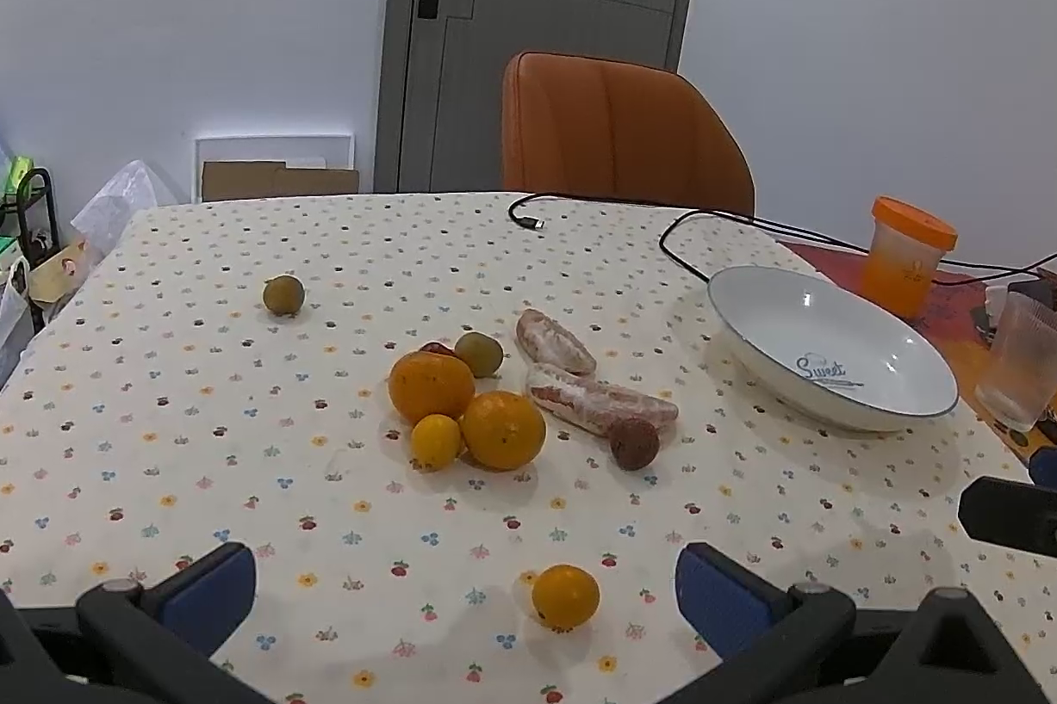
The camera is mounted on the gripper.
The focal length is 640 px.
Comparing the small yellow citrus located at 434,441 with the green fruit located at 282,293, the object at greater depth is the green fruit.
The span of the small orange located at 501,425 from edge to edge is 3.9 centimeters.
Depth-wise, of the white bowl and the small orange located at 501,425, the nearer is the small orange.
